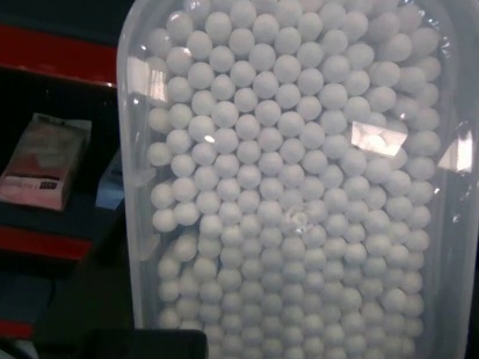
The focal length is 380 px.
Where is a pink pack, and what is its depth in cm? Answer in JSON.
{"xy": [35, 182], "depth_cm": 67.6}
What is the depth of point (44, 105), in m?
0.81
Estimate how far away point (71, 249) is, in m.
0.66
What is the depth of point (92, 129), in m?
0.81
